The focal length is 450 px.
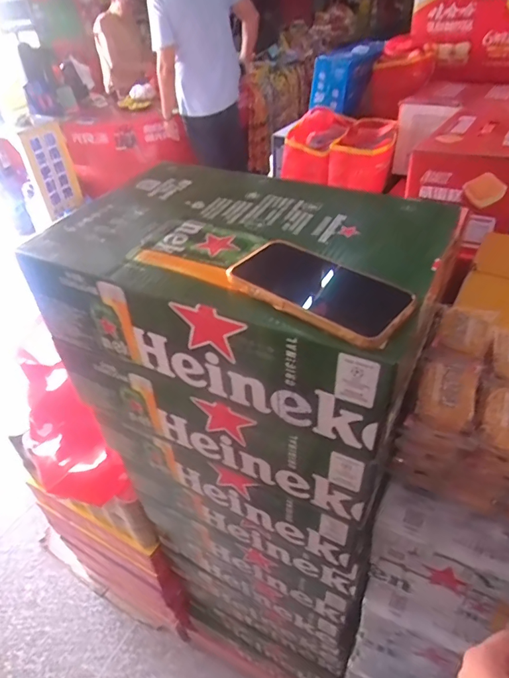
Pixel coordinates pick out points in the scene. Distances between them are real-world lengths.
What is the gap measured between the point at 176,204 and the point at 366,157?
0.64m

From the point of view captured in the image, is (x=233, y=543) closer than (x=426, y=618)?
No

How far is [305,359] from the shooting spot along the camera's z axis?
1.156 feet

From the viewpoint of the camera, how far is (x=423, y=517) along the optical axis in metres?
0.53

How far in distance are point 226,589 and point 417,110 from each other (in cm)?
116.6

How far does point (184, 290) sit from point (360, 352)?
0.17m

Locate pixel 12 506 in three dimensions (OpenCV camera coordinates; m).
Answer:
(-0.890, 0.619, 1.641)

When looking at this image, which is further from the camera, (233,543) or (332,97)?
(332,97)

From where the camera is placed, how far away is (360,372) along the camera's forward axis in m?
0.33

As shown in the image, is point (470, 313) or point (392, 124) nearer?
point (470, 313)

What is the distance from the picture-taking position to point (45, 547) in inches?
61.07

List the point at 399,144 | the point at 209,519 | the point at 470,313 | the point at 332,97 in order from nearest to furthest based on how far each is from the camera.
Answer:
1. the point at 470,313
2. the point at 209,519
3. the point at 399,144
4. the point at 332,97

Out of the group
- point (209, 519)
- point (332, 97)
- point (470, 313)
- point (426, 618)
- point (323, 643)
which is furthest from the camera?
point (332, 97)

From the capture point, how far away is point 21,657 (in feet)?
4.36

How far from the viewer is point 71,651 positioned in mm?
1337

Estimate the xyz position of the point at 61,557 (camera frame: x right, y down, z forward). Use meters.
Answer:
(-0.661, 0.749, 1.523)

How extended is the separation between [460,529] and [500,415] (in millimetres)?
162

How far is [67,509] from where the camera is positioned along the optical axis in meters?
1.06

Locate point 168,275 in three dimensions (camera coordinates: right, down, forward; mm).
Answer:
(-81, -60, 418)

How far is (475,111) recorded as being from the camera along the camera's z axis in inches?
36.97

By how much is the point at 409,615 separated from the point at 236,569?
0.31m

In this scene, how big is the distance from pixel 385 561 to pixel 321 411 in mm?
317

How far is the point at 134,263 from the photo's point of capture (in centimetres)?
43.5
